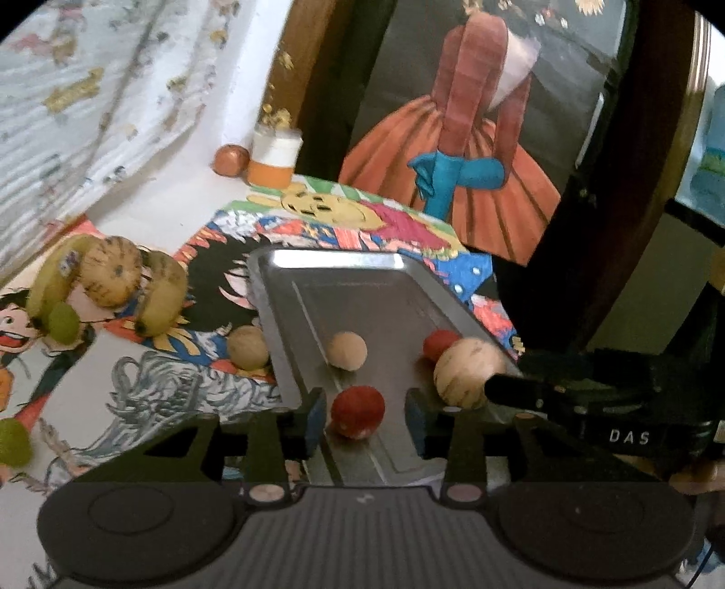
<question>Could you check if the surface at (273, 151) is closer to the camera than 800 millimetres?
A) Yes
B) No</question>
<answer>A)</answer>
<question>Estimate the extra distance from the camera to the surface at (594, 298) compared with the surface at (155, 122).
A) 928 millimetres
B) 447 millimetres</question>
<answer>B)</answer>
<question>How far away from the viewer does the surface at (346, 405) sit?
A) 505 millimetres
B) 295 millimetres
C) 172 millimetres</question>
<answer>C)</answer>
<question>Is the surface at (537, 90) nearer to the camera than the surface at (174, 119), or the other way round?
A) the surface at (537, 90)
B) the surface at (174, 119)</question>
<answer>B)</answer>
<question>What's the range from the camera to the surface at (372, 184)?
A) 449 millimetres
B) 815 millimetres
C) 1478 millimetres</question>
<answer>B)</answer>
